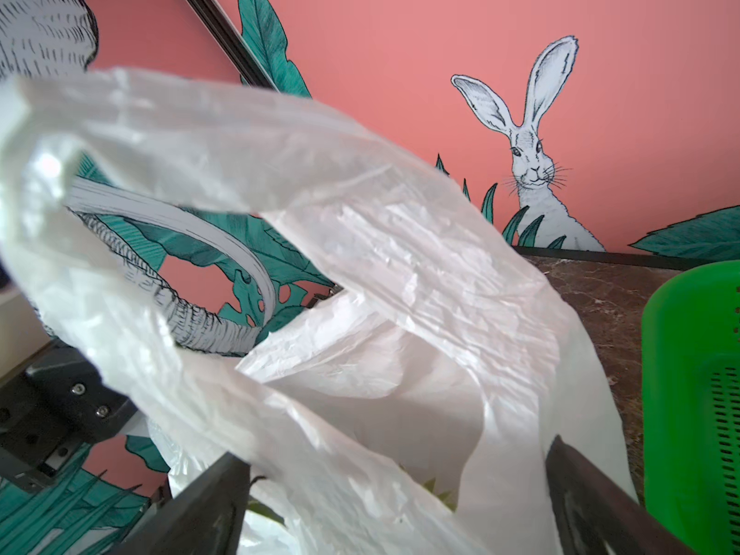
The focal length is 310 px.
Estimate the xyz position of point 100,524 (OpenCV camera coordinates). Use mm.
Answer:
(-555, 478, 677)

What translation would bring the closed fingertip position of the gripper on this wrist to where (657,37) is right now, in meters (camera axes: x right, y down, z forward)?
(0.270, -0.269, 0.190)

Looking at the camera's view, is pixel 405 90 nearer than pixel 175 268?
Yes

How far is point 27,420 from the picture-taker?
205 millimetres

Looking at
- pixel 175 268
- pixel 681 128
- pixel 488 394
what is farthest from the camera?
pixel 175 268

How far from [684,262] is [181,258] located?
0.87m

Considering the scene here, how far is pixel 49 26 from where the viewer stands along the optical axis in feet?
1.79

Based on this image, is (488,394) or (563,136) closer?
(488,394)

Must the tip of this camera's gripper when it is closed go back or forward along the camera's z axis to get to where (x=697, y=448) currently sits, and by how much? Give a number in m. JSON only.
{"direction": "forward", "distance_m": 0.161}

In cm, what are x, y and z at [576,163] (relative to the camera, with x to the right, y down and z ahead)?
(29.0, -14.8, 41.5)

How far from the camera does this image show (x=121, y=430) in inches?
9.29

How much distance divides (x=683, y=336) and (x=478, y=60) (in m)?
0.38

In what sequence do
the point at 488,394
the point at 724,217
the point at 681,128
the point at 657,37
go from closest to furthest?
the point at 488,394 < the point at 657,37 < the point at 681,128 < the point at 724,217

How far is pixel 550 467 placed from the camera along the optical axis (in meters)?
0.09

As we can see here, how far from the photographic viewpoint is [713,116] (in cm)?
29.2

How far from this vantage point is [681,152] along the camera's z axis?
0.33 m

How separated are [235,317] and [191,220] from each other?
0.732 ft

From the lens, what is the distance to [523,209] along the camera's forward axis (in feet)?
1.72

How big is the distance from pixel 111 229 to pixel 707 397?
0.90 meters

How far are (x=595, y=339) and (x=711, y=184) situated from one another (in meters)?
0.21

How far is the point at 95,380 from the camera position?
0.732ft

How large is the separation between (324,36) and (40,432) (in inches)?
23.65

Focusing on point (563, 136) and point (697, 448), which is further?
point (563, 136)

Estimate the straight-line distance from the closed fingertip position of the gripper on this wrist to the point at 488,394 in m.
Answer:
0.04

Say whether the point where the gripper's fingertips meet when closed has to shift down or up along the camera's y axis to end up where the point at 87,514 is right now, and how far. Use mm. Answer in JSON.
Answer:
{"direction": "down", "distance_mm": 394}

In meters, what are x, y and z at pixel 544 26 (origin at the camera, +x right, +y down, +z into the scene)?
(0.196, -0.260, 0.338)

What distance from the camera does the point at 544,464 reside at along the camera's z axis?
8.9 cm
